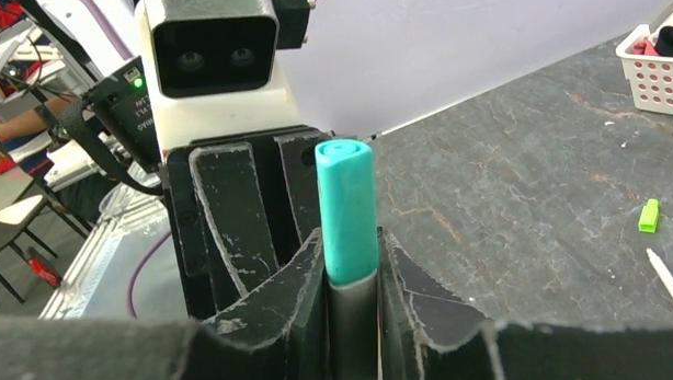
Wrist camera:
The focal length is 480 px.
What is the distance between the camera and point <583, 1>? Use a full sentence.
Seen from the camera, point <583, 1> lies at a depth of 72.5 centimetres.
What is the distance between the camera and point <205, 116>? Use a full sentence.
Seen from the camera, point <205, 116> lies at a depth of 18.9 centimetres.
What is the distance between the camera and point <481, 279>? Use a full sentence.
Seen from the camera, point <481, 279> lies at a depth of 48.5 centimetres.
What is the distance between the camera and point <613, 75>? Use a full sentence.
Seen from the camera, point <613, 75> lies at a depth of 62.2 centimetres.
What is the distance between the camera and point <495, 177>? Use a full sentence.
Seen from the camera, point <495, 177> lies at a depth of 58.6 centimetres.
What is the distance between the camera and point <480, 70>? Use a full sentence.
Seen from the camera, point <480, 70> lies at a depth of 80.0 centimetres.
